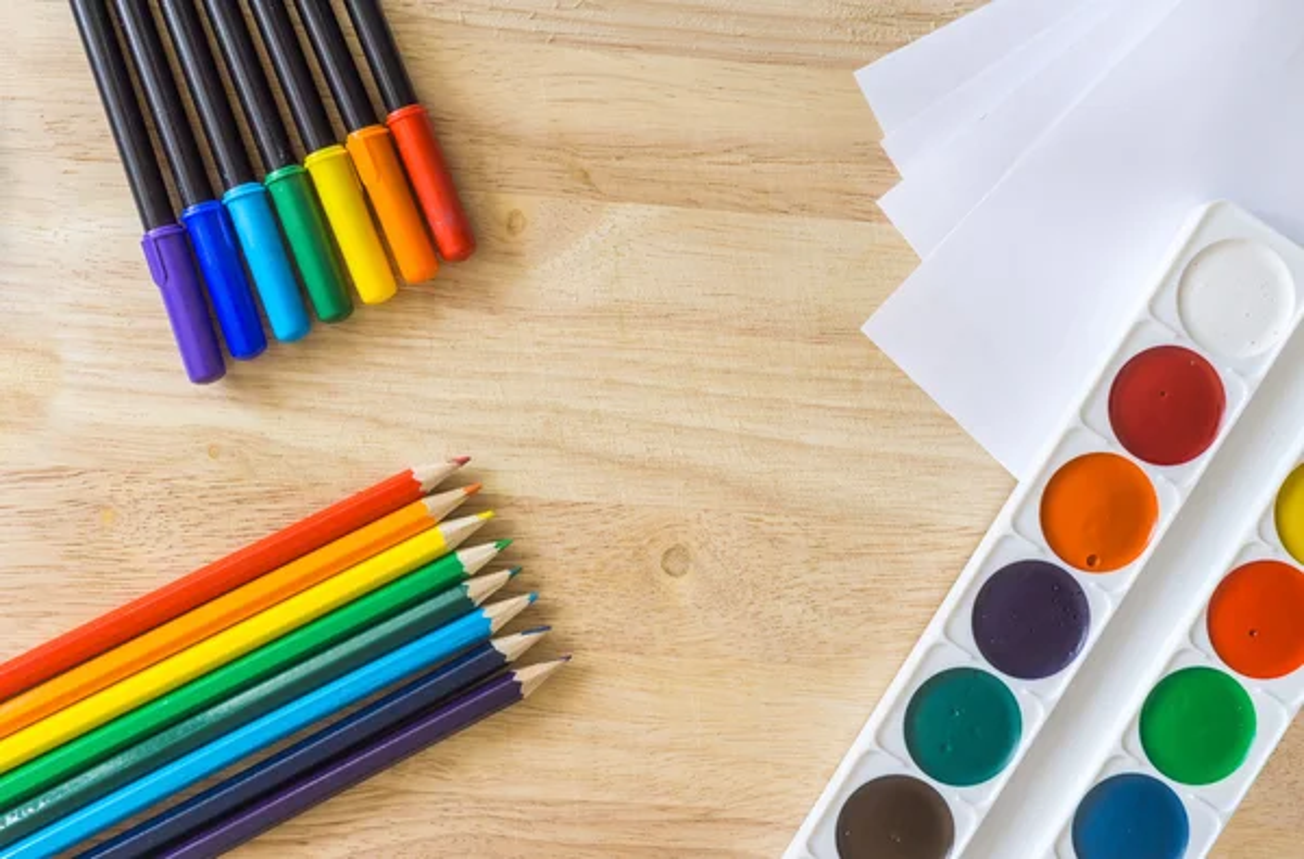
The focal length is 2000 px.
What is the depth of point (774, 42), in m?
0.410
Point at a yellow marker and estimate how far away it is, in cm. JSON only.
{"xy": [353, 222], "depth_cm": 40.4}
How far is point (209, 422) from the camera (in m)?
0.412
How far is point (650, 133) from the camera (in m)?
0.411
